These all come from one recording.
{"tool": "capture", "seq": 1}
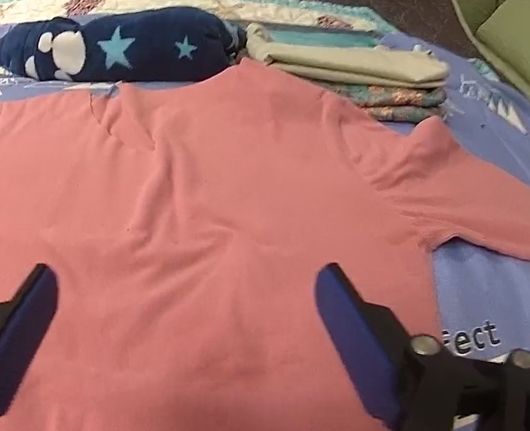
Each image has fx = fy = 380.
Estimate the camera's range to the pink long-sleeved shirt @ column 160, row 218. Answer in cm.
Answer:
25.1 cm
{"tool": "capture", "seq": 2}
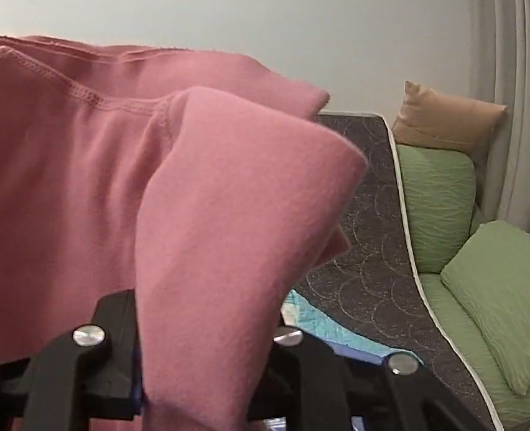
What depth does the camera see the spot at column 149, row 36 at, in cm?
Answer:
117.7 cm
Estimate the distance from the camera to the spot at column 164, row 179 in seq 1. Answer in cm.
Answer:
27.5 cm
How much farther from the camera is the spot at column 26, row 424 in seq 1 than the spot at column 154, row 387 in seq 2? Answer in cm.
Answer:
7.0 cm
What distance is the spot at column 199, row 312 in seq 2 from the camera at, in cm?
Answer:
7.8 cm
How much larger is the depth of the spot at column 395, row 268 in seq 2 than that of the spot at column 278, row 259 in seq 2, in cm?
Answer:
94.8 cm
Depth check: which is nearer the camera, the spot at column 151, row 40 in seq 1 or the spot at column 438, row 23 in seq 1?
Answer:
the spot at column 151, row 40 in seq 1
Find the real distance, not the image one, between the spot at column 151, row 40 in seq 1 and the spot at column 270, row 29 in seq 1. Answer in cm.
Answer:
35.6 cm
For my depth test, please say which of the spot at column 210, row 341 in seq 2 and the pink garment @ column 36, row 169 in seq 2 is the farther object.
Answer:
the pink garment @ column 36, row 169 in seq 2
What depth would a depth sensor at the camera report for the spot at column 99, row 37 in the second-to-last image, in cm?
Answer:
42.1 cm
